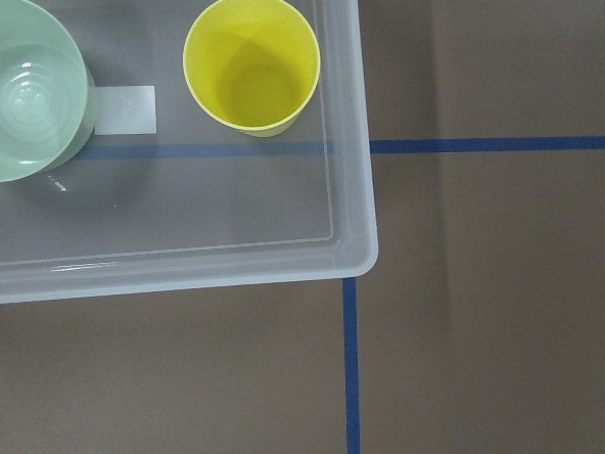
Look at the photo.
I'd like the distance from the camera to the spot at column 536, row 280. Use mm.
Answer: 354 mm.
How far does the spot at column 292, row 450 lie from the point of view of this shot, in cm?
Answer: 35.3 cm.
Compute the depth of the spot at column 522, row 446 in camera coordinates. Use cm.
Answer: 35.6 cm.
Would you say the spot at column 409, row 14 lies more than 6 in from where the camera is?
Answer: Yes.
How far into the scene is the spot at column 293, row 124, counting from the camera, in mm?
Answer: 351 mm.
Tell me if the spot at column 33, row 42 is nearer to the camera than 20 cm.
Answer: No.
